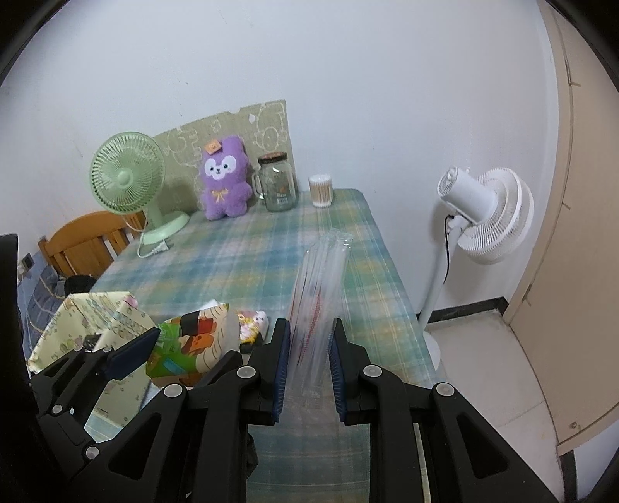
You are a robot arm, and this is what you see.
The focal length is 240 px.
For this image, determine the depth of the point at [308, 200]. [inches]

~24.3 inches

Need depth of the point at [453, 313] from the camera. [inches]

~40.4 inches

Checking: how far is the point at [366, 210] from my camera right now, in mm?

~532 millimetres

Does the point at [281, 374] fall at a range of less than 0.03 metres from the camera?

No

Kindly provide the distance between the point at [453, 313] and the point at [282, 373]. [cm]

~121.8 centimetres

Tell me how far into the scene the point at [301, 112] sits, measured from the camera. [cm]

~53.2 centimetres

